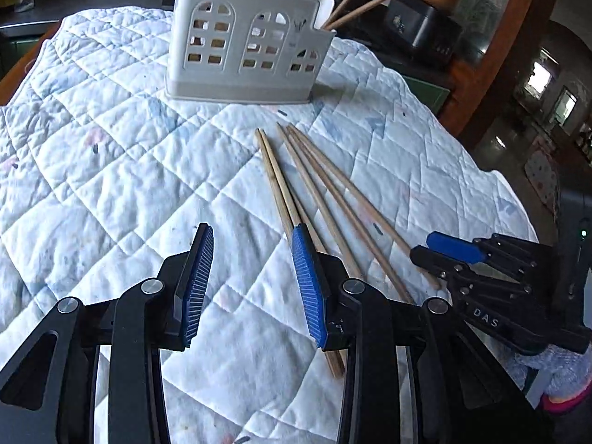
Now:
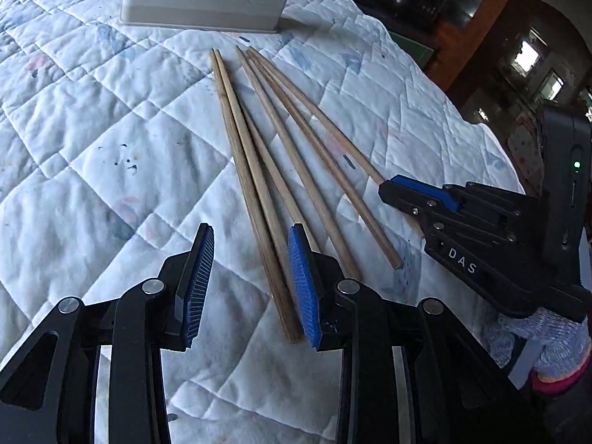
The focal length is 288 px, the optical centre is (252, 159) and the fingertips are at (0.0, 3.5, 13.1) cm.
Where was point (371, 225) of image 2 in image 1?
[395, 282]
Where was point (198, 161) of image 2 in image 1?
[258, 240]
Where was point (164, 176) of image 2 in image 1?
[232, 254]
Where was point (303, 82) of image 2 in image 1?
[336, 155]
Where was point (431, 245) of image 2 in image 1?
[457, 307]
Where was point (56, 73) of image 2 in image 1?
[116, 150]
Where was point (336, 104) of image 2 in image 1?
[365, 175]
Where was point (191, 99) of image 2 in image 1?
[245, 181]
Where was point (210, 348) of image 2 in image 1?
[276, 386]
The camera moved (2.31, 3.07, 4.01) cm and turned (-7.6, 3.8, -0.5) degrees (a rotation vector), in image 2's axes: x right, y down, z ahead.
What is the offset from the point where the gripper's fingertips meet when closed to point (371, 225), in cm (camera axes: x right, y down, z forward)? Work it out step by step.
Same point in image 1: (395, 282)
Lens distortion: too large to triangulate
Estimated depth ≈ 18.3 cm
Right of the camera ≈ 8.2 cm
Down from the camera ≈ 4.6 cm
From the fingertips = (right, down, depth) - fingertips = (8.2, 4.6, 18.3) - (0.0, 3.5, 13.1) = (8.2, 1.1, 5.2) cm
Between the fingers? no
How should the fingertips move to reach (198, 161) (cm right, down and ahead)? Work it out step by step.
Same point in image 1: (258, 240)
Lens distortion: small
With the camera's turn undone = (258, 240) rotated by (7.6, -3.8, 0.5) degrees = (238, 200)
Shift in x = 238 - 198 = 40 px
Pixels from centre = 238 - 252 = -14 px
Depth = (focal length · move right - pixels from centre · move ahead) / shift = (288 · 2.31 - (-14) · 4.01) / 40 = (665.28 - (-56.14)) / 40 = 721.42 / 40 = 18.0 cm
Right of the camera = (x - centre x) · depth / focal length = (198 - 252) · 18.0 / 288 = -3.4 cm
Down from the camera = (y - centre y) · depth / focal length = (161 - 159) · 18.0 / 288 = 0.1 cm
From the fingertips = (right, down, depth) - fingertips = (-3.4, 0.1, 18.0) - (0.0, 3.5, 13.1) = (-3.4, -3.4, 4.9) cm
Between the fingers? no
